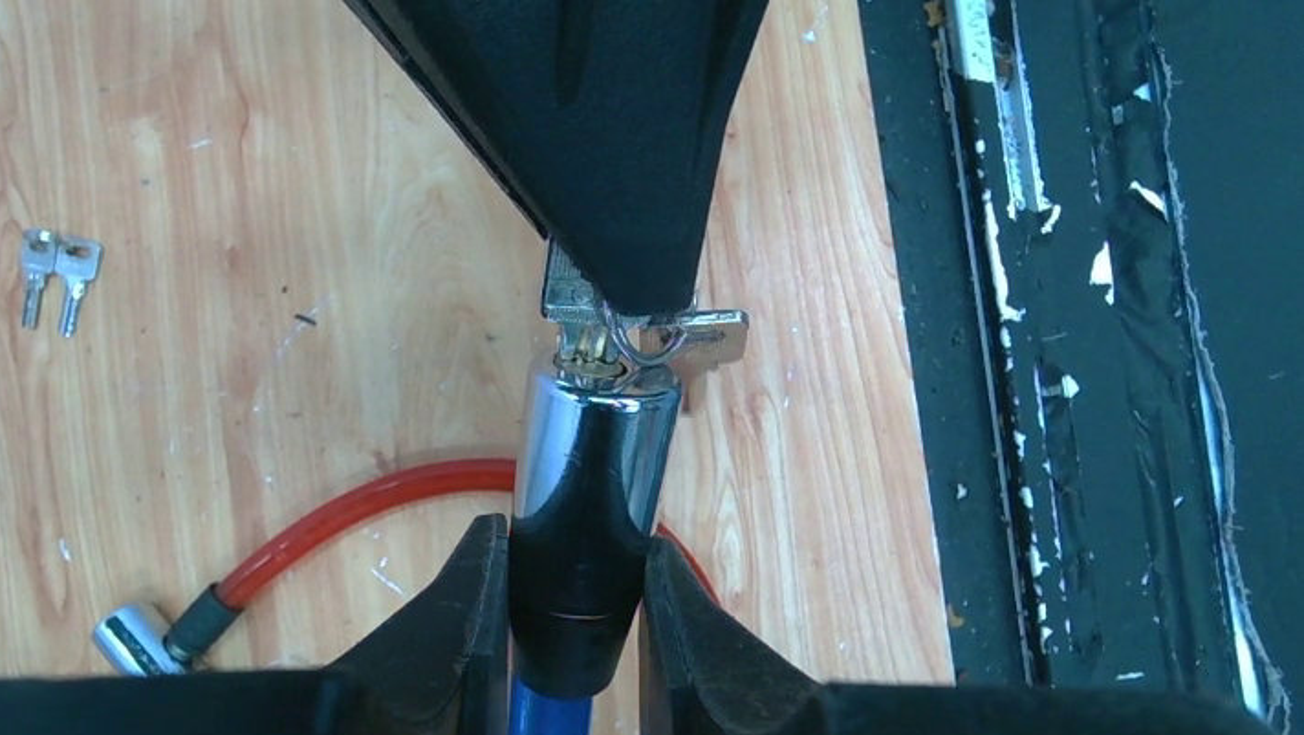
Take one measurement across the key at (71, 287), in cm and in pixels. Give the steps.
True size: about 4.1 cm
Edges: (61, 334), (82, 239)
Size in the image = sqrt((82 - 61)^2 + (334 - 239)^2) = 97 px
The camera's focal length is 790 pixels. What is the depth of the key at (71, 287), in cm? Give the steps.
Depth = focal length * true size / size in the image = 790 * 4.1 / 97 = 33.4 cm
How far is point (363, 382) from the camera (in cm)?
31.6
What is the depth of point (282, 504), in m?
0.320
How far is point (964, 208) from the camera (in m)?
0.292
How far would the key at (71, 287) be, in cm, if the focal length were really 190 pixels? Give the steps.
Depth = focal length * true size / size in the image = 190 * 4.1 / 97 = 8.0 cm
